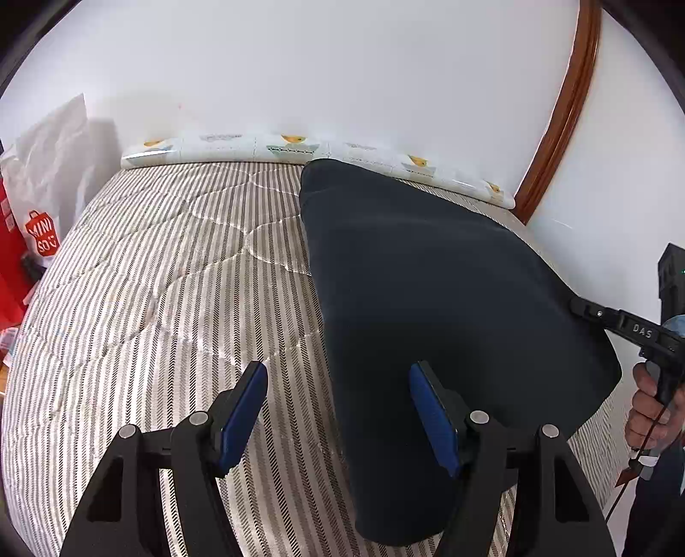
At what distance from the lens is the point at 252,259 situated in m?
0.229

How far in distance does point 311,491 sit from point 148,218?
305 mm

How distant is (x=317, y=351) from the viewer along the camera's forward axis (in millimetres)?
182

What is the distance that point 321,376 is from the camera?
0.557 feet

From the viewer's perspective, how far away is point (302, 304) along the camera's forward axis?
0.207 metres

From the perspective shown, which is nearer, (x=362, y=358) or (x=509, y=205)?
(x=362, y=358)

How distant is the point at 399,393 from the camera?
0.112m

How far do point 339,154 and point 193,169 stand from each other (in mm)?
237

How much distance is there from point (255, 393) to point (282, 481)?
0.217 feet

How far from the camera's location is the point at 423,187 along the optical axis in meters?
0.442

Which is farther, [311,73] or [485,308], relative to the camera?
[311,73]

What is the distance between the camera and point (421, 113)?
411mm

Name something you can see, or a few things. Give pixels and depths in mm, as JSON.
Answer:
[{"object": "dark folded garment", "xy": [428, 309], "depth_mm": 140}, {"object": "striped bed", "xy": [171, 279], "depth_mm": 193}]

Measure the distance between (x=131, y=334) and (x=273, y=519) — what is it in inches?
6.20

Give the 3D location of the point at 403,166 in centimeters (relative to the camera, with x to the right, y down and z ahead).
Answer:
(12.0, -24.1, 43.8)

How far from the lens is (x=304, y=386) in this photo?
162 millimetres

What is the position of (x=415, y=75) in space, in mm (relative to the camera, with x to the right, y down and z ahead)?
(144, -415, 351)

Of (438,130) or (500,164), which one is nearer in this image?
(438,130)
